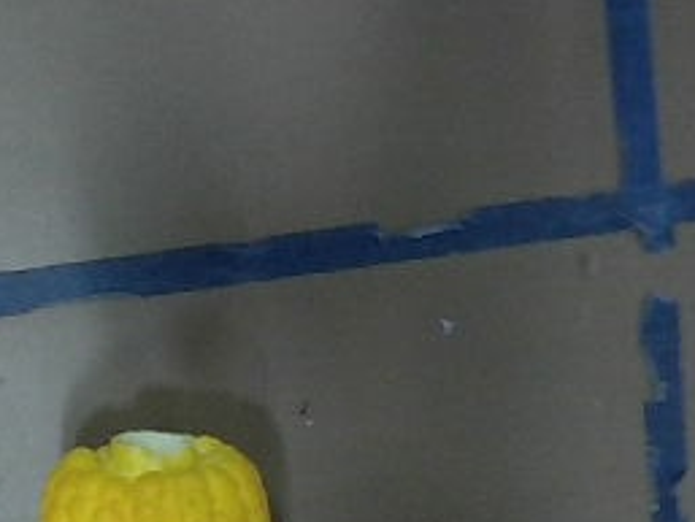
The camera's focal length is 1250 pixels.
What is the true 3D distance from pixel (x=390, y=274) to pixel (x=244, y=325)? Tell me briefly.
About 36 millimetres, straight-line.
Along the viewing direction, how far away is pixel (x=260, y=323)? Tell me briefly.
Depth: 293 millimetres.
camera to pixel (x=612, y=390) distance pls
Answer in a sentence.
The camera is 307 millimetres from pixel (x=612, y=390).
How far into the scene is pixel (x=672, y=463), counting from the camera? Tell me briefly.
Approximately 311 millimetres.
